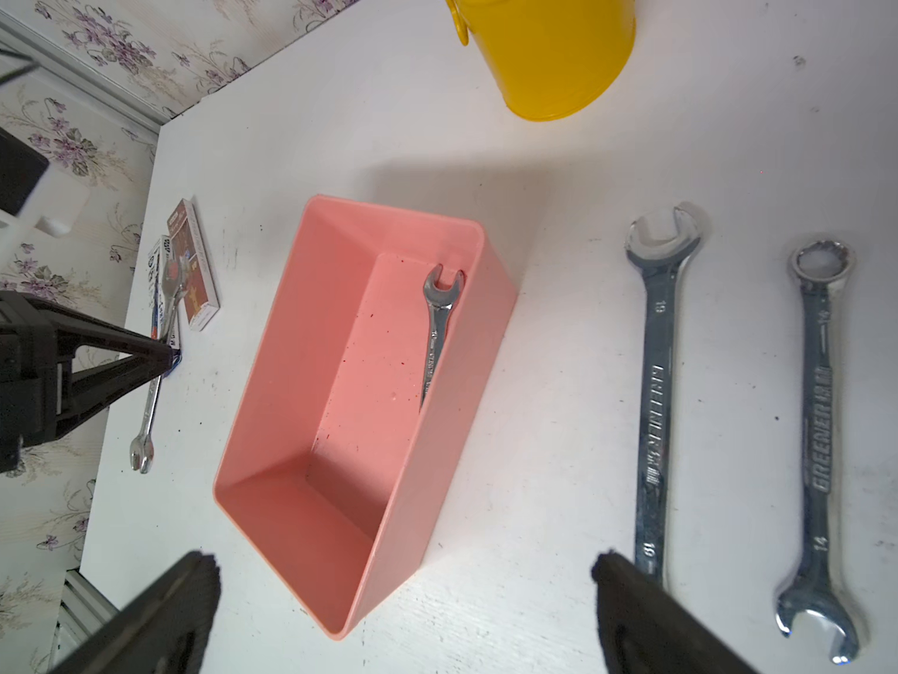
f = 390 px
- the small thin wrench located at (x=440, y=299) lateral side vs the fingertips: Right
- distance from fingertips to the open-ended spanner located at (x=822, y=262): 252 millimeters
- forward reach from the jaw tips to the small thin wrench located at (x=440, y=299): 231 millimeters
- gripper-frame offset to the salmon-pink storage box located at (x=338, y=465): 48 millimeters left, 151 millimeters down, 204 millimeters forward
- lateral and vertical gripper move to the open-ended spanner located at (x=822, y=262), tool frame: 212 millimeters right, 37 millimeters up
